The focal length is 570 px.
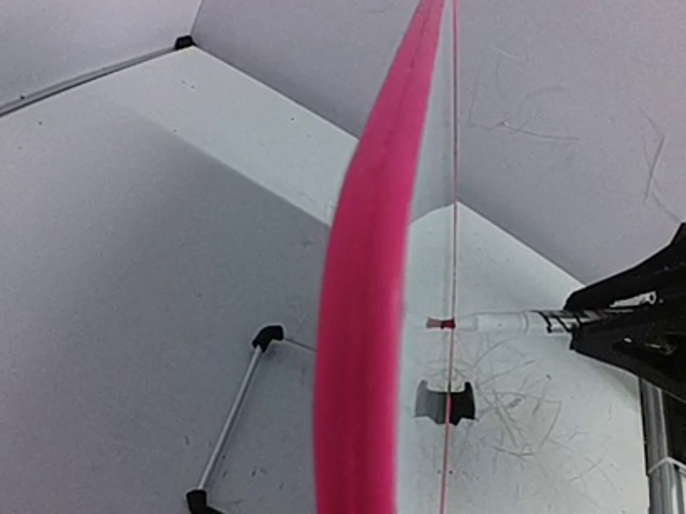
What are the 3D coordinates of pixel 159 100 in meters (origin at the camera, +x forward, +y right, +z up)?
(0.602, -0.207, 0.175)

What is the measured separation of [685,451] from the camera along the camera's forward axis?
0.500 meters

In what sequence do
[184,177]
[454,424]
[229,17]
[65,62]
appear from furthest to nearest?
[229,17], [65,62], [184,177], [454,424]

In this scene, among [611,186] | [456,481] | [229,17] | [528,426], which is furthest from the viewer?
[229,17]

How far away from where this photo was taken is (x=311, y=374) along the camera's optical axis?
1.321ft

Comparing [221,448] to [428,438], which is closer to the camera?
[221,448]

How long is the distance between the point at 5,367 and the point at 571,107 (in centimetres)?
65.1

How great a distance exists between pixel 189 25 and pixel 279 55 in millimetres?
147

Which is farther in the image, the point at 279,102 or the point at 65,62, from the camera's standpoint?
the point at 279,102

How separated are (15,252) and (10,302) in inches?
1.87

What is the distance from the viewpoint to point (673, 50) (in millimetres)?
574

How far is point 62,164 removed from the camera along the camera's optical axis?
1.506ft

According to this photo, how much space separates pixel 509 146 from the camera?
0.702 m

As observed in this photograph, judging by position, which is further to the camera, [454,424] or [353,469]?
[454,424]

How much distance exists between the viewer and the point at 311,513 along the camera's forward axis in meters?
0.320

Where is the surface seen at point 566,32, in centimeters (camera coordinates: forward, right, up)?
(61.4, 26.3, 27.5)

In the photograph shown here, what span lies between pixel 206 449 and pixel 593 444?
0.356 meters

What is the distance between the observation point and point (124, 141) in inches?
20.54

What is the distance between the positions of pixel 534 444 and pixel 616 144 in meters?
0.410

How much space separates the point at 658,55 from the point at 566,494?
0.514m

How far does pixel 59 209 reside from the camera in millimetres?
419

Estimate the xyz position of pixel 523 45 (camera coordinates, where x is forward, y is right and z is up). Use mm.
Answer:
(639, 215, 261)

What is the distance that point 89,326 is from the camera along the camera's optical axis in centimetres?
35.4
